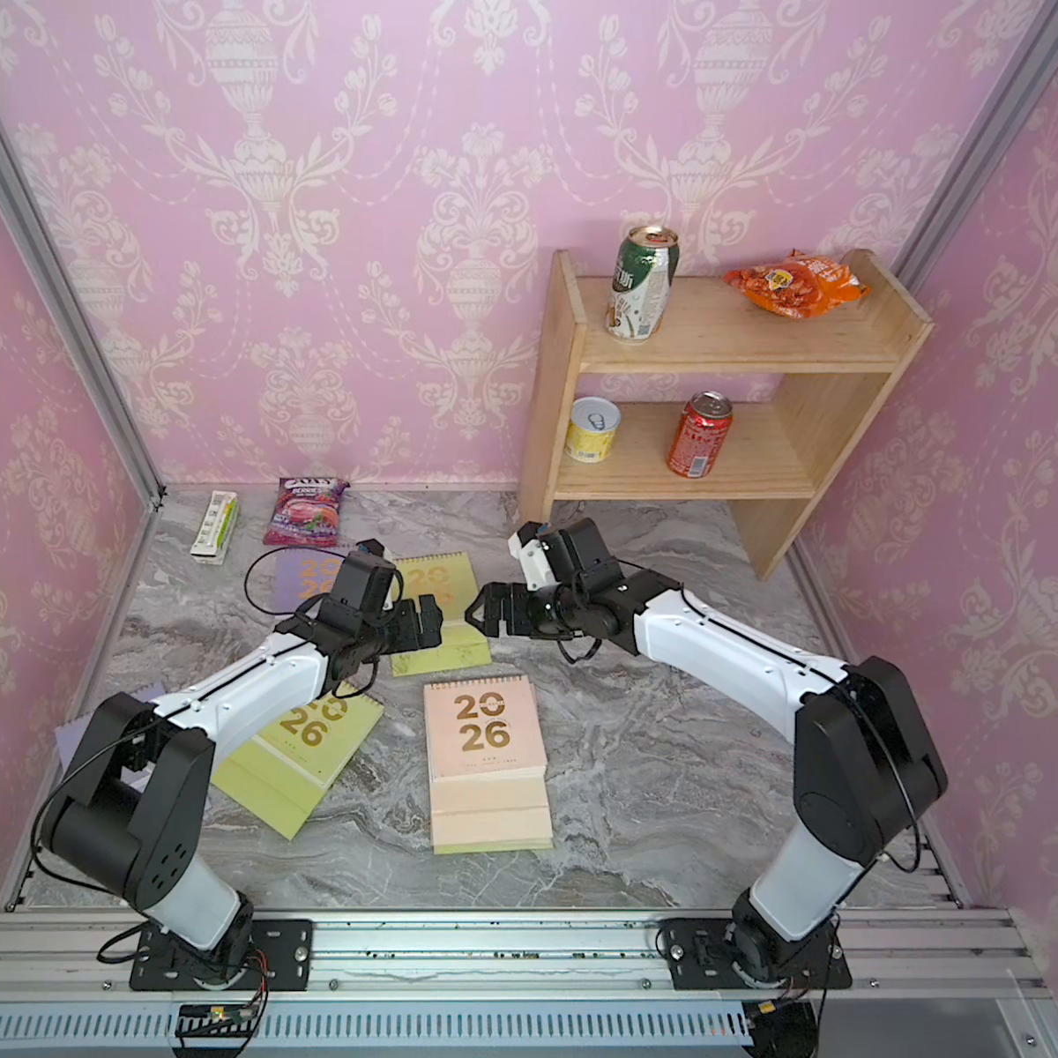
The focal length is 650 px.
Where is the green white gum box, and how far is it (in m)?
(212, 538), 1.095 m
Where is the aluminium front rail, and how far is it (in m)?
(406, 984), 0.742 m
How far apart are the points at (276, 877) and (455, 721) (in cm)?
29.5
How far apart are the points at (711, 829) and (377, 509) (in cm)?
72.7
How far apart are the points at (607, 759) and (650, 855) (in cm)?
12.8
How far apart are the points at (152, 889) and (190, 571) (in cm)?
71.4
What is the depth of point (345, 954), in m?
0.771
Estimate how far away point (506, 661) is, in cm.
99.9
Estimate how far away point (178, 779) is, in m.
0.449
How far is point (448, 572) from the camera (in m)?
1.097
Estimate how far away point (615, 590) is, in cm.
66.6
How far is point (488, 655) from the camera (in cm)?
100.0
